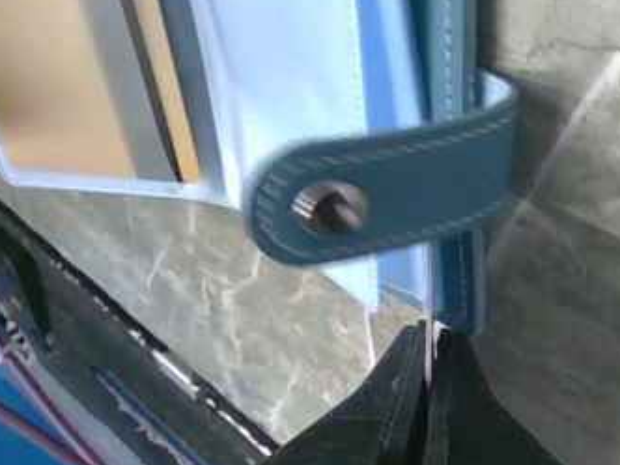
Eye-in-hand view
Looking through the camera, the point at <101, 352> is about 41.5 centimetres away.
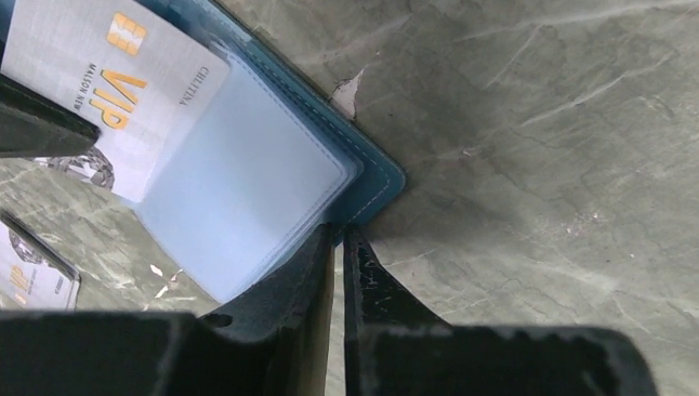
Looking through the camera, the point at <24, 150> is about 15.4 centimetres away.
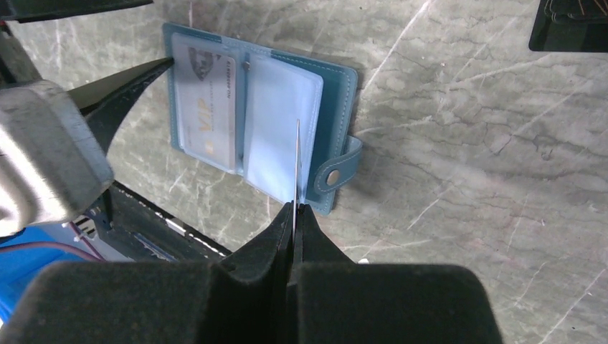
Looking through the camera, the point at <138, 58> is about 26.4 centimetres away.
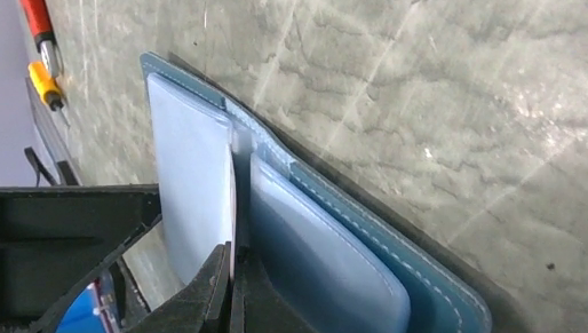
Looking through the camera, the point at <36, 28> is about 39.8 centimetres away.
